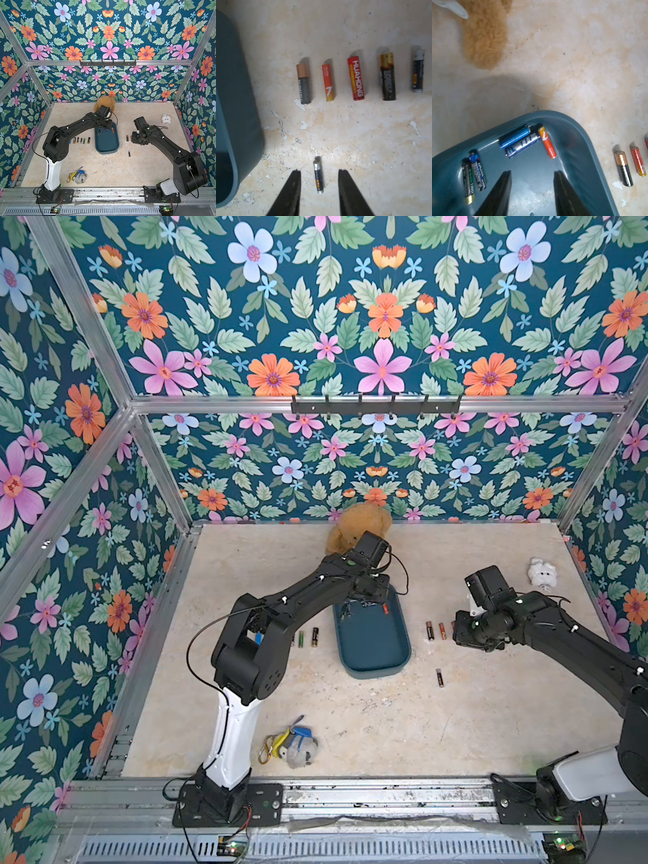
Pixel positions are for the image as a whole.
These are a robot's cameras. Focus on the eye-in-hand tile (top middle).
left or right to line up w/ the box seen at (246, 88)?
left
What's the along-axis gap between the gripper tips and the box seen at (246, 88) (cm)?
11.0 cm
Tell me how far into the scene the small black-and-silver battery seen at (318, 177) sits, measured from the camera. (in cm)
18.4 cm
